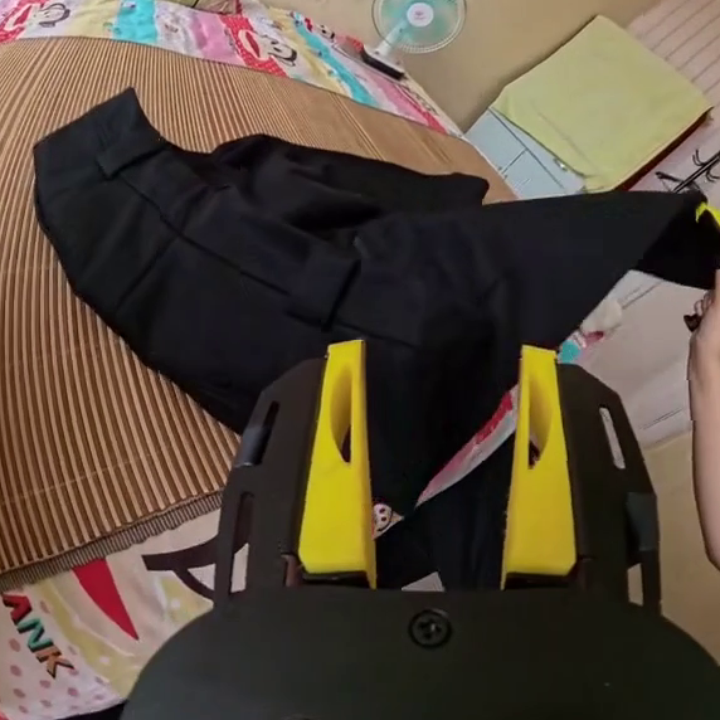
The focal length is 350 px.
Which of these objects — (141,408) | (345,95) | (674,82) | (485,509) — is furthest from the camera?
(674,82)

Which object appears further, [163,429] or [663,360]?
[663,360]

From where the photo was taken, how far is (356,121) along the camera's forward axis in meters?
0.772

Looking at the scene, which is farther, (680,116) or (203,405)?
(680,116)

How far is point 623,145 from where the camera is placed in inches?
57.47

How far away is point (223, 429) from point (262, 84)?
0.764m

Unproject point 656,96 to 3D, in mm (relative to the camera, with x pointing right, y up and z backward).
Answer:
(1657, 1622, -1238)

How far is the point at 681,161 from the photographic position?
1371mm

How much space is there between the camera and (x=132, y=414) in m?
0.244

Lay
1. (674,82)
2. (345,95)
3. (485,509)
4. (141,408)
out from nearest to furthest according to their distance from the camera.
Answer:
(141,408) < (485,509) < (345,95) < (674,82)

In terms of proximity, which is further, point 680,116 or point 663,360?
point 663,360

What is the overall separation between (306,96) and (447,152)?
493 millimetres

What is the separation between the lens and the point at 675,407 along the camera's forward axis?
1724mm

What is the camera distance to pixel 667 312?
1671 mm

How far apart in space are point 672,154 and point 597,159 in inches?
22.61

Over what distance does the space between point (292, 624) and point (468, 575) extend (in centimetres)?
52.8

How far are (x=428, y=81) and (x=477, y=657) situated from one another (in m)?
2.391

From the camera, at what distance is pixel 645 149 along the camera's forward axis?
4.545 feet

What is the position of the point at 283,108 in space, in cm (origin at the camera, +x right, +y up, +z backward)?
(-18.3, 50.4, -62.6)

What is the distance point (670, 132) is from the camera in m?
1.256

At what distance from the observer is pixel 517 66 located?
1697 mm

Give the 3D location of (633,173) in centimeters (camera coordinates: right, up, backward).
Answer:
(153.9, 112.1, -147.4)

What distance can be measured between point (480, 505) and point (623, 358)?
7.080ft
